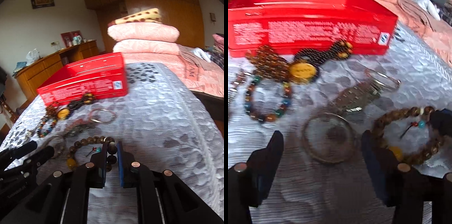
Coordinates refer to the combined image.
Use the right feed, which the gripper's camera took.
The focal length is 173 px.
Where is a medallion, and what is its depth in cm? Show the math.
Position in the image: (303, 73)
Edges: (289, 73), (316, 73)
Size in the image = 316 − 289 = 27 px
Actual size ≈ 3.0 cm
Distance = focal length × actual size / size in the image = 173 × 3.0 / 27 = 19.2 cm
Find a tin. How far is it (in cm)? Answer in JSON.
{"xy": [308, 21], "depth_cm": 19.9}
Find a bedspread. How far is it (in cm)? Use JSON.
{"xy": [420, 65], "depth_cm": 26.2}
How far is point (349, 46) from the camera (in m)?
0.221
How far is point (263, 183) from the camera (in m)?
0.070
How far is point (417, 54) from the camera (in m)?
0.294
